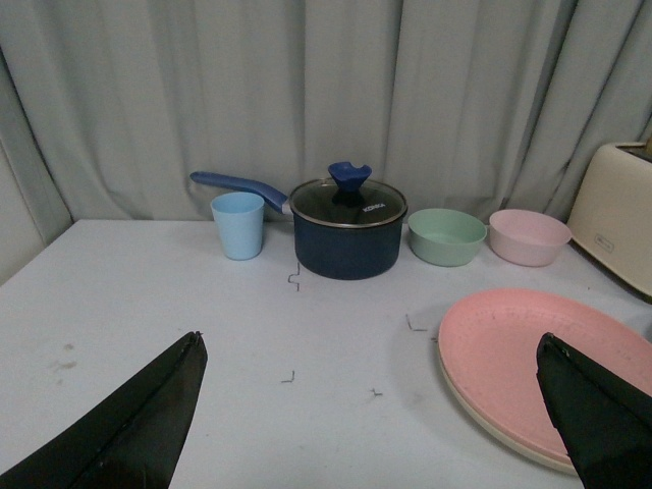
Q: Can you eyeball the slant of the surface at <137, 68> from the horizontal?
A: 85 deg
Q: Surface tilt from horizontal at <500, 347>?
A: 2 deg
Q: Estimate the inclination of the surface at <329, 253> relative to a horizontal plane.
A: 82 deg
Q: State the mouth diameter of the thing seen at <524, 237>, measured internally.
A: 11.4 cm
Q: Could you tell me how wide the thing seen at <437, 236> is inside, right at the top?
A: 11.1 cm
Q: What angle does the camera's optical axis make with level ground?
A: 30 deg
